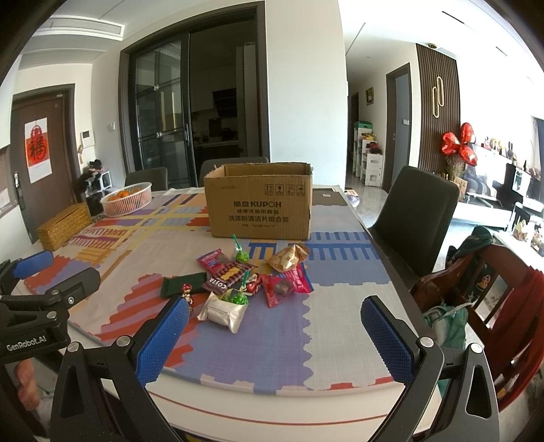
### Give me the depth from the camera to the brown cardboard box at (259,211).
Around 44.5 cm

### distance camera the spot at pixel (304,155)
Around 152.2 cm

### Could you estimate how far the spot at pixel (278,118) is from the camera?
Around 140.3 cm

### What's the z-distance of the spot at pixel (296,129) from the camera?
Around 143.2 cm

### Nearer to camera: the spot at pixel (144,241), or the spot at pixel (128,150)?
The spot at pixel (144,241)

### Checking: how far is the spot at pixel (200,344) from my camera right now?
Around 24.1 cm

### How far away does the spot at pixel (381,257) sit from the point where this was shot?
Around 39.7 cm

